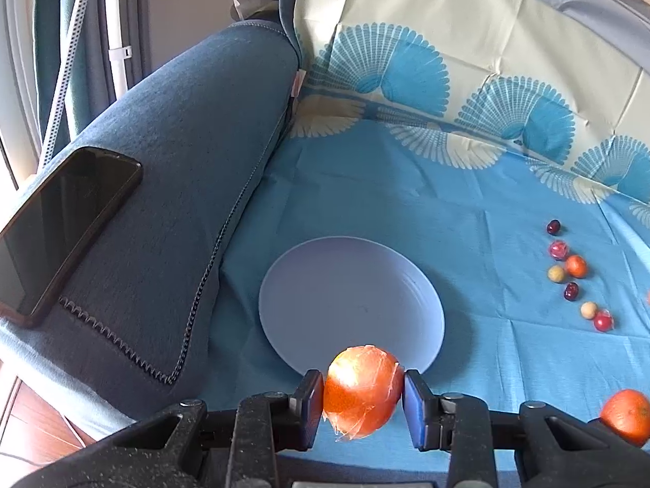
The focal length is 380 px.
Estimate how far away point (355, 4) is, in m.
0.546
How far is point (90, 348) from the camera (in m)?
0.199
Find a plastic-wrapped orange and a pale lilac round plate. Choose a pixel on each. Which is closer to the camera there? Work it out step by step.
Plastic-wrapped orange: at (359, 392), depth ≈ 13.5 cm
Pale lilac round plate: at (350, 297), depth ≈ 42.7 cm
Compare the depths: 13.5 < 42.7
Answer: plastic-wrapped orange
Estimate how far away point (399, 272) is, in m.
0.454
